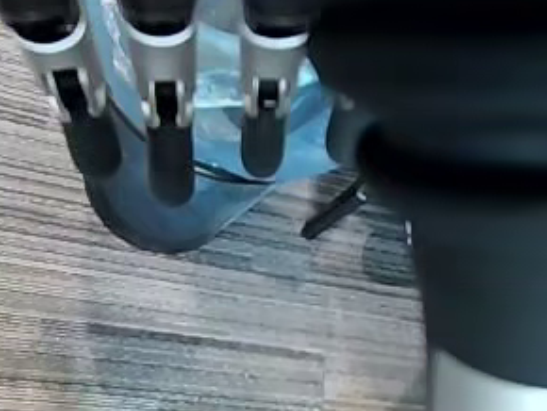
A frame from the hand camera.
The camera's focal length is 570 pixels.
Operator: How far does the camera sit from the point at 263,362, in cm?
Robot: The point at 263,362 sits about 61.2 cm away.
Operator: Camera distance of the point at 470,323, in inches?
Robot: Roughly 2.4 in.
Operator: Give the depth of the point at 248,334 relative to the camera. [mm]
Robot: I'd say 616 mm.
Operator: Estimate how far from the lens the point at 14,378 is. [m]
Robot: 0.501 m from the camera.
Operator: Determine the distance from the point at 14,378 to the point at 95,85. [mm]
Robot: Roughly 446 mm in a straight line.
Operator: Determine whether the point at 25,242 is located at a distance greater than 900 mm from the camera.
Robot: No
